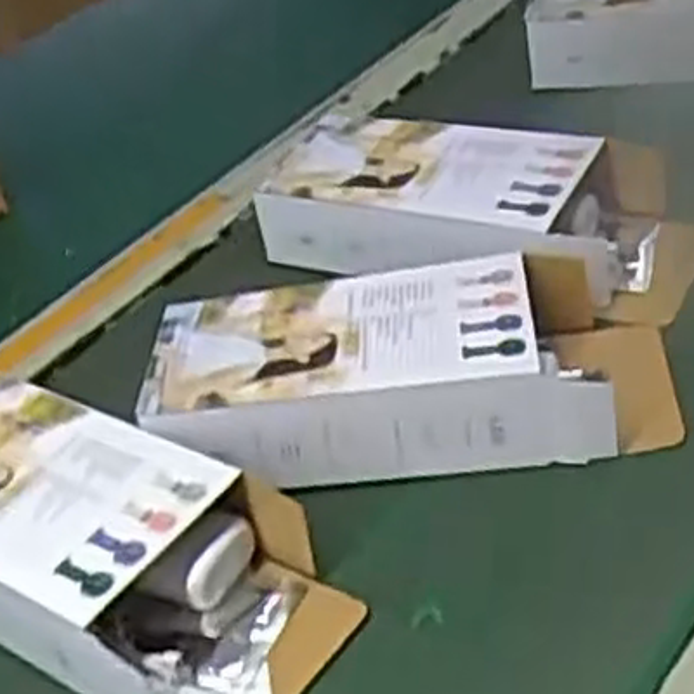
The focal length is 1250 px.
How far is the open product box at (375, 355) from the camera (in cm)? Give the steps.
Endpoints: (134, 403), (665, 355)
Actual span: about 26.7 cm
Span in pixels = sqrt((665 - 134)^2 + (403 - 355)^2) = 533 px
Depth = focal length * actual span / span in pixels = 1250 * 26.7 / 533 = 62.6 cm
